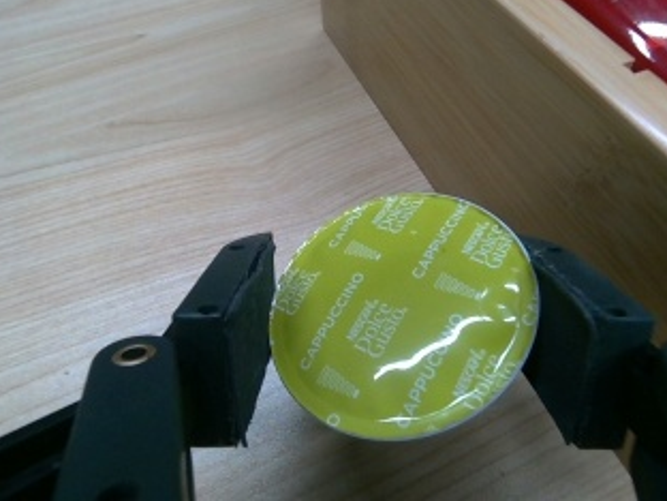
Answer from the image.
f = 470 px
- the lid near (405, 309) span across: 46 mm.
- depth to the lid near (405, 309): 78 mm.
